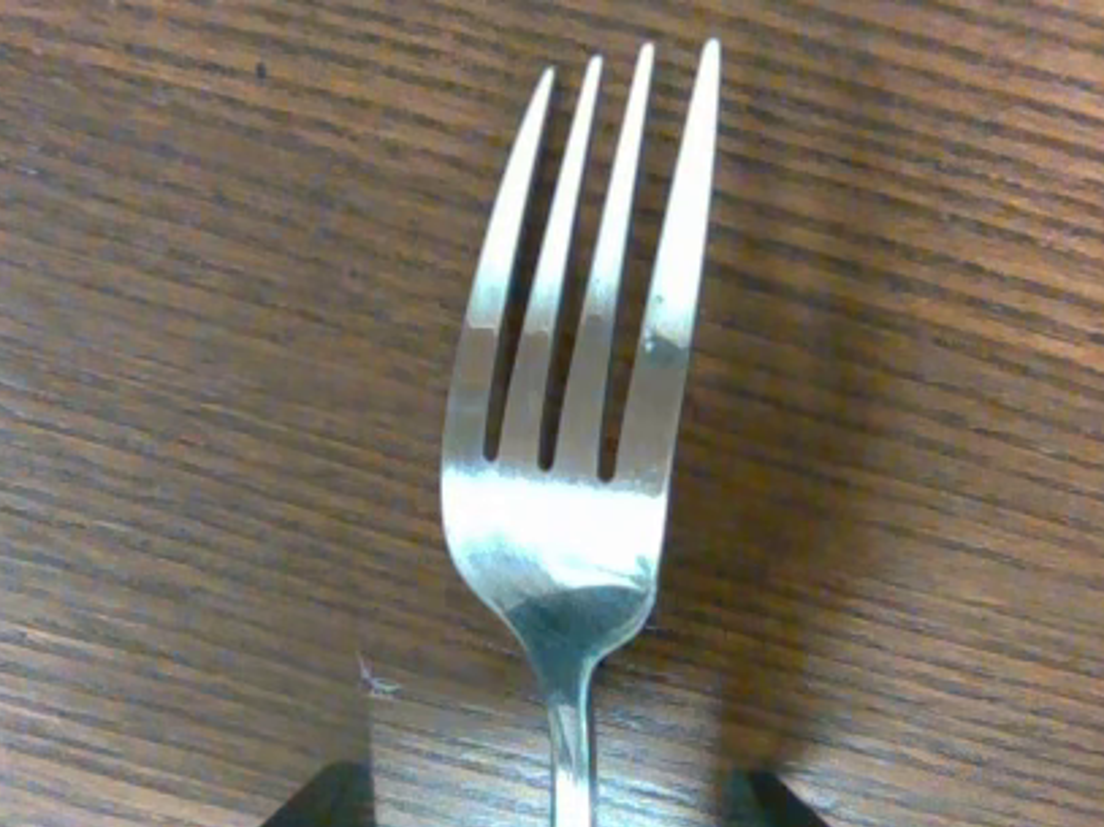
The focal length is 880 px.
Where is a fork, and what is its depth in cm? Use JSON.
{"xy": [557, 524], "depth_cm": 9.0}
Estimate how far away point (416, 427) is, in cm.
9.2
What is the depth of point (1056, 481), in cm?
9.5
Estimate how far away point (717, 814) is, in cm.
10.0
